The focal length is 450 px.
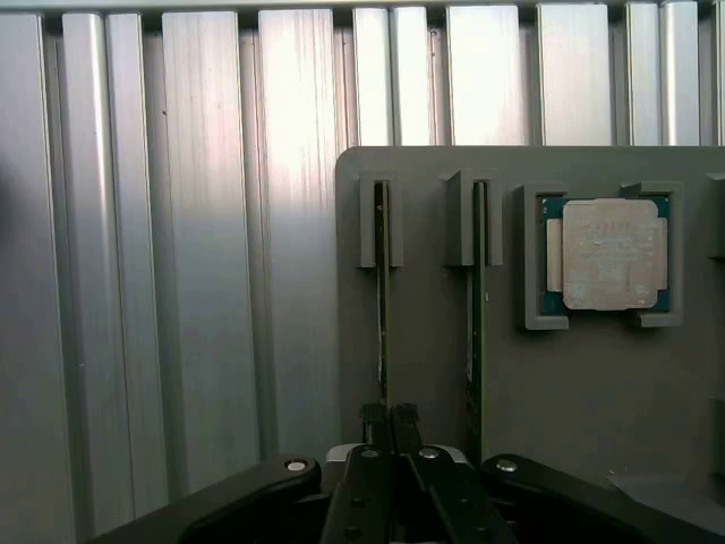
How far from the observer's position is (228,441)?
0.189 meters

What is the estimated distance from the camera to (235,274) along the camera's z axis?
0.617 feet

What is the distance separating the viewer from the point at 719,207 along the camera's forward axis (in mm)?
185

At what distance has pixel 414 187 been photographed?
18.3 cm

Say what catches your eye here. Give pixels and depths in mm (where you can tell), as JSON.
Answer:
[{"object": "square silver chip", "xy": [612, 255], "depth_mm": 172}, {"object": "grey holder", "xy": [431, 363], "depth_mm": 183}, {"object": "ram", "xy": [383, 306]}]

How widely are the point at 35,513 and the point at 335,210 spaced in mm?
180

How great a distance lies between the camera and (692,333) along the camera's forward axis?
0.187 meters

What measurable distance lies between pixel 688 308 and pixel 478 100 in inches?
4.95

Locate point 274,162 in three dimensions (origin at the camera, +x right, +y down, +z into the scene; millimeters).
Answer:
(-36, -48, 187)

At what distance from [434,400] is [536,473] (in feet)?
0.292

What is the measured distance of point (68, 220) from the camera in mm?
185

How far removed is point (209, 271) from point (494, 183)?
0.392 ft

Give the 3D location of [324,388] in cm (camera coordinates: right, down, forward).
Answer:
(-1.5, 4.6, 18.8)

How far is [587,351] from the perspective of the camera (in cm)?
18.6

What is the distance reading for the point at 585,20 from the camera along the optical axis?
0.192m
